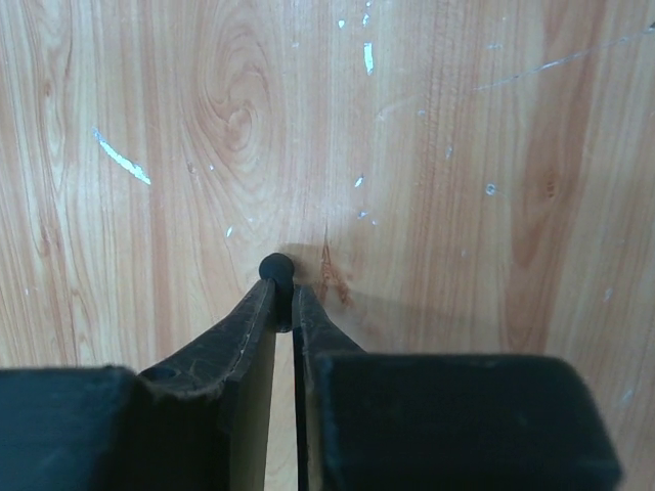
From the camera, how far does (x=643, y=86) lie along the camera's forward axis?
11.5cm

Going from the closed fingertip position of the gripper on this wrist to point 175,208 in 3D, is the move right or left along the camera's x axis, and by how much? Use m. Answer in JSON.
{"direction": "left", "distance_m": 0.046}

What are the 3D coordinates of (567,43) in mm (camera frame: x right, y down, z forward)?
(63, -53, 118)

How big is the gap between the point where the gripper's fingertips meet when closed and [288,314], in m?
0.013

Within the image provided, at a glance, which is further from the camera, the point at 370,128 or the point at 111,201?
the point at 111,201

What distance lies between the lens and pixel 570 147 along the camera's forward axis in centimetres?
12.4

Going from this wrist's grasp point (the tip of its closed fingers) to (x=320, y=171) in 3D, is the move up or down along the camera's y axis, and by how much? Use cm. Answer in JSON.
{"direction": "up", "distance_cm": 4.2}

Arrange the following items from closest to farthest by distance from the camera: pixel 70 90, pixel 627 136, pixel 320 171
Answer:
pixel 627 136
pixel 320 171
pixel 70 90

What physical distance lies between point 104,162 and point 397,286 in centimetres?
12.9

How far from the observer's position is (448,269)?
14.4 centimetres

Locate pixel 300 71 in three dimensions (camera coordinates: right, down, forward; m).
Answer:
(-0.009, -0.057, 0.141)

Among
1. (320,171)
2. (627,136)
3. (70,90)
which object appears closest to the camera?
(627,136)

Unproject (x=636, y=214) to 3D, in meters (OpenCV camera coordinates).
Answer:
(0.084, -0.009, 0.124)

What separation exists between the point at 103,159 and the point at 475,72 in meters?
0.144

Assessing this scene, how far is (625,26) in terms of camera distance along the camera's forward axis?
113 millimetres

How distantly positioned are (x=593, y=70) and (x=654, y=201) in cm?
3.9

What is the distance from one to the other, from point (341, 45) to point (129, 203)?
10.7 centimetres

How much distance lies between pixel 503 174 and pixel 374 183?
38 mm

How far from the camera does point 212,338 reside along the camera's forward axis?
9.7cm

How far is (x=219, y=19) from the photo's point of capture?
0.477 feet

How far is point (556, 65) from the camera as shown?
12.0 cm

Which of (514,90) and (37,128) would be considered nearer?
(514,90)

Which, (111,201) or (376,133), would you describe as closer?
(376,133)

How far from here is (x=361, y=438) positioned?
1.27 inches

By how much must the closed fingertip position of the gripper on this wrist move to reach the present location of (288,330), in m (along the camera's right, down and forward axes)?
(0.000, 0.015, 0.015)

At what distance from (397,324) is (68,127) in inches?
6.17

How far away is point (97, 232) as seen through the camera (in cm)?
18.8
